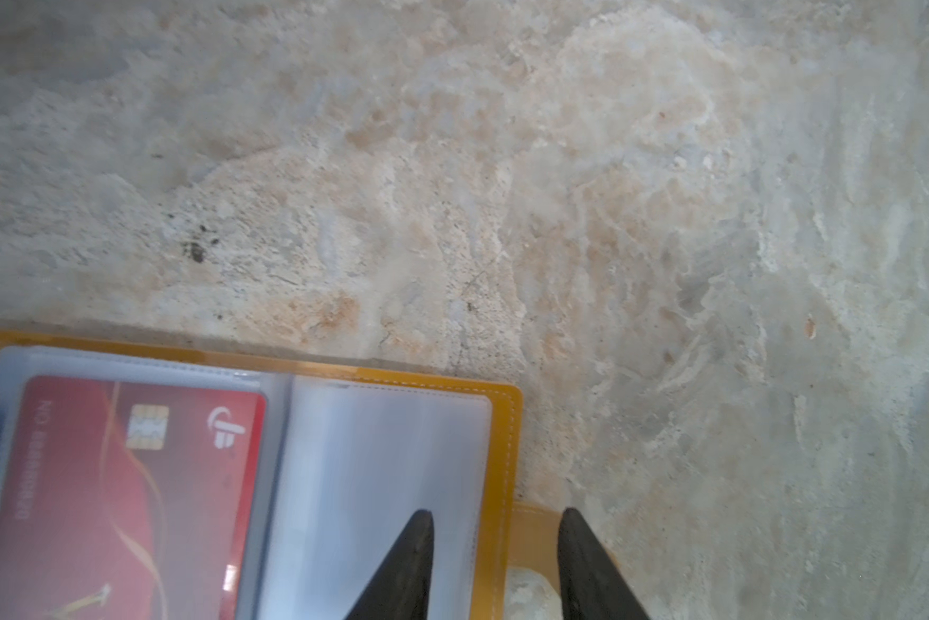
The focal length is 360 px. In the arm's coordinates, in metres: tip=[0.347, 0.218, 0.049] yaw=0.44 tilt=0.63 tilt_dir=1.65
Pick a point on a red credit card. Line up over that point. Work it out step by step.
Red credit card: pixel (126, 491)
Spot straight below the gripper: (465, 495)
Offset right in the picture: about -0.092 m
Offset up in the picture: about 0.011 m
Picture right, in the arm's axes = (cos(yaw), sin(yaw)) = (cos(0.44), sin(0.44)) = (0.905, 0.426)
Picture up, in the arm's axes = (-sin(yaw), cos(yaw)) = (-0.426, 0.905)
Move = offset right * picture right + offset up * picture up = -0.092 * (0.905, 0.426) + 0.011 * (-0.426, 0.905) = (-0.088, -0.029) m
Goal = tip + move = (0.347, 0.218) + (-0.088, -0.029) = (0.259, 0.189) m
Distance to move = sqrt((-0.088)^2 + (-0.029)^2) = 0.093 m
Already lined up (within 0.02 m)? 0.093 >= 0.02, so no
